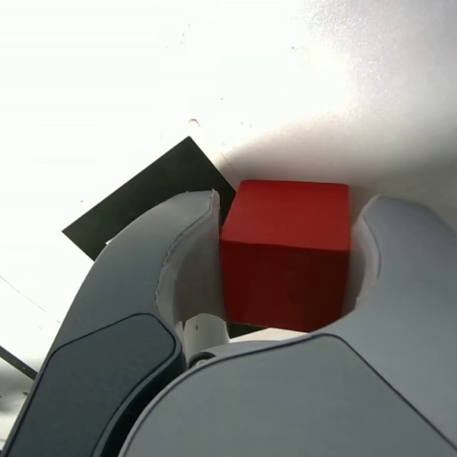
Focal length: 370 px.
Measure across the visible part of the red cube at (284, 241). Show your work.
Physical span ≈ 5.3 cm
Edge pixels: (281, 328), (287, 182)
Span in pixels = √((287 − 281)² + (328 − 182)²) = 146 px
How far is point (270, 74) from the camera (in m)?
0.121
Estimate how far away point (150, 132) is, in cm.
14.7
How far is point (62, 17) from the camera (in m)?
0.128
